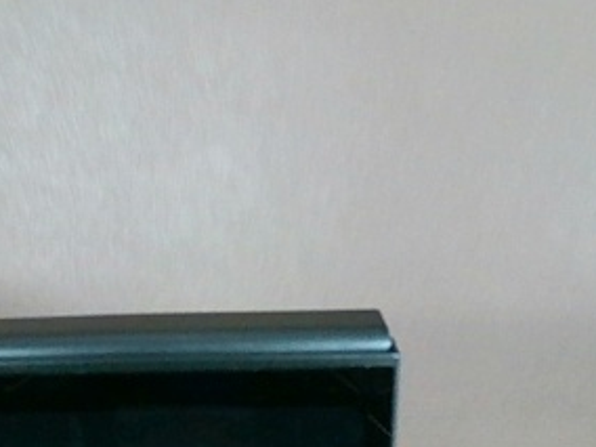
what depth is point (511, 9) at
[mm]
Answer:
253 mm
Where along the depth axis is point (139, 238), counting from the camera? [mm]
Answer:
203 mm
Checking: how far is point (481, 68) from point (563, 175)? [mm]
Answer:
44 mm
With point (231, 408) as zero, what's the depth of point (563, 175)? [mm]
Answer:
146 mm
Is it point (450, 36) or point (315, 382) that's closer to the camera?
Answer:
point (315, 382)
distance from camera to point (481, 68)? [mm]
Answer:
248 mm
